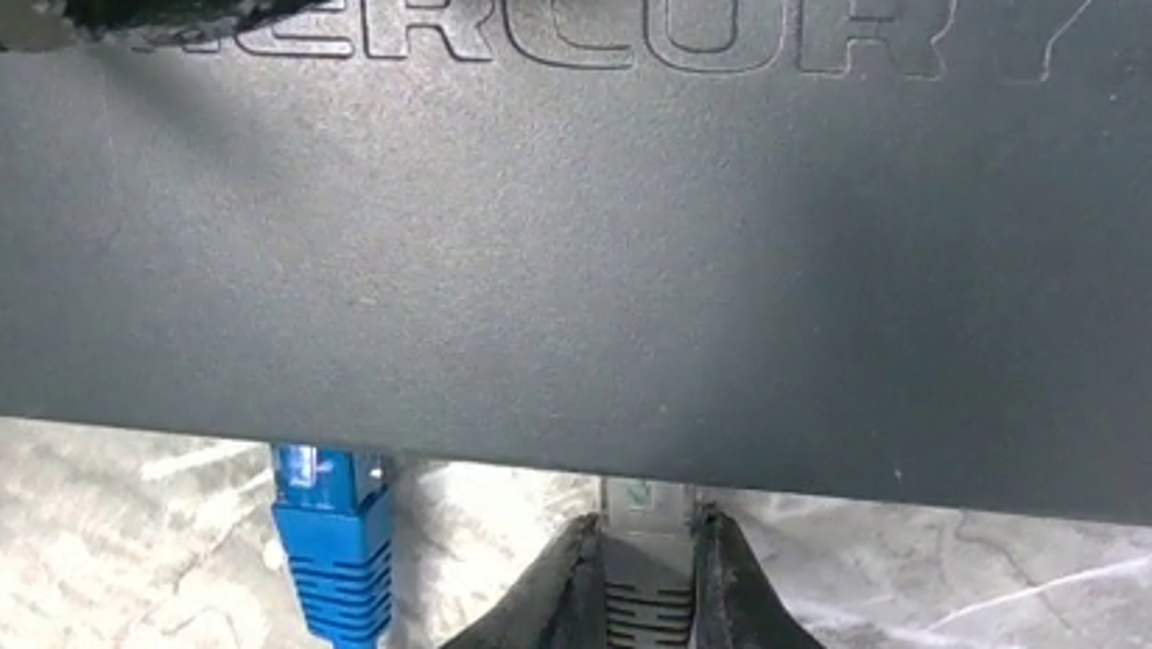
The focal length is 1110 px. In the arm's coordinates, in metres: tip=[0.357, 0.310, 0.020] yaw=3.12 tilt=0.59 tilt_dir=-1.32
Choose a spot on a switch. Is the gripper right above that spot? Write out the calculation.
Switch: at (669, 211)
Where the gripper would land: (649, 536)
Offset right in the image ≈ 0.008 m
Offset up in the image ≈ 0.047 m
Image right, in the arm's axes = (cos(yaw), sin(yaw)) = (cos(3.12), sin(3.12)) = (-1.000, 0.022)
Image up, in the arm's axes = (-sin(yaw), cos(yaw)) = (-0.022, -1.000)
Move = offset right · image right + offset up · image up = 0.008 · (-1.000, 0.022) + 0.047 · (-0.022, -1.000) = (-0.009, -0.047) m
New position = tip + move = (0.357, 0.310) + (-0.009, -0.047) = (0.348, 0.263) m
Distance to move = √((-0.009)² + (-0.047)²) = 0.048 m
Lined up (within 0.02 m)? 0.048 ≥ 0.02, so no
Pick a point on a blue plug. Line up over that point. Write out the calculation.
Blue plug: at (334, 527)
Where the gripper would land: (649, 536)
Offset right in the image ≈ -0.039 m
Offset up in the image ≈ 0.004 m
Image right, in the arm's axes = (cos(yaw), sin(yaw)) = (cos(3.12), sin(3.12)) = (-1.000, 0.022)
Image up, in the arm's axes = (-sin(yaw), cos(yaw)) = (-0.022, -1.000)
Move = offset right · image right + offset up · image up = -0.039 · (-1.000, 0.022) + 0.004 · (-0.022, -1.000) = (0.039, -0.005) m
New position = tip + move = (0.357, 0.310) + (0.039, -0.005) = (0.396, 0.305) m
Distance to move = √(0.039² + (-0.005)²) = 0.039 m
Lined up before the move (within 0.02 m)? 0.039 ≥ 0.02, so no
